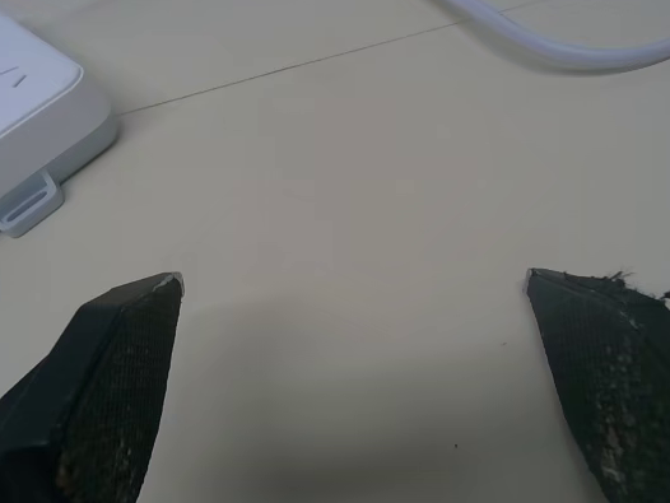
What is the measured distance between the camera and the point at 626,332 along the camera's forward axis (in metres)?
0.071

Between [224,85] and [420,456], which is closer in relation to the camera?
[420,456]

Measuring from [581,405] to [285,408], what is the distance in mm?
51

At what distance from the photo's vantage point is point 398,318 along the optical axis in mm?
111

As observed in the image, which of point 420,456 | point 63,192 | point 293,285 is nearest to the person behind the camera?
point 420,456

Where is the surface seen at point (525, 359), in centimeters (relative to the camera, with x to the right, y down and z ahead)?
(3.7, 2.1, 10.0)

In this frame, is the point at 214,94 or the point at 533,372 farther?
the point at 214,94

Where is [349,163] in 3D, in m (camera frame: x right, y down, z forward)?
(0.004, -0.026, 0.147)

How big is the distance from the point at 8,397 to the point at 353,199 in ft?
0.305

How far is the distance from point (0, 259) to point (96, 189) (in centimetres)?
3.7

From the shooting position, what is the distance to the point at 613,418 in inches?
2.86

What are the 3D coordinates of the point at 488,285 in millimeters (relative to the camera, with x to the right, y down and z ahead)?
(33, 7, 110)

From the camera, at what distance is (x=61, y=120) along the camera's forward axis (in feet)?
0.498

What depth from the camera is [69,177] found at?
167mm

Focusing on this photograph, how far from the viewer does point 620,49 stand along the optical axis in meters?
0.149

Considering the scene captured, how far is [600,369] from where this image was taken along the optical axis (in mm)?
76

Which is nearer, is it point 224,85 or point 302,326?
point 302,326

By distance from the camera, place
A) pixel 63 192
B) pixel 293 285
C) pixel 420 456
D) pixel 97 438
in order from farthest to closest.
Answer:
pixel 63 192 → pixel 293 285 → pixel 420 456 → pixel 97 438

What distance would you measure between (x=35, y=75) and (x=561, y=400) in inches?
6.84

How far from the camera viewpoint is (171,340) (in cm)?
9.1

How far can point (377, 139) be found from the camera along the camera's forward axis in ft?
0.497
